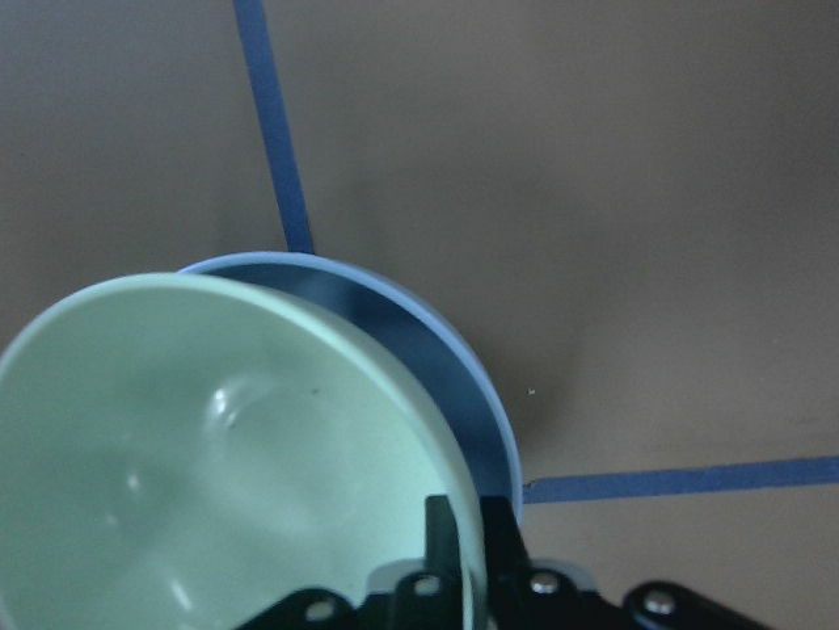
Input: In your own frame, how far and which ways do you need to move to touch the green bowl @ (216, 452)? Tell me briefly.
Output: Looks like 80 millimetres left, 7 millimetres up and 43 millimetres forward.
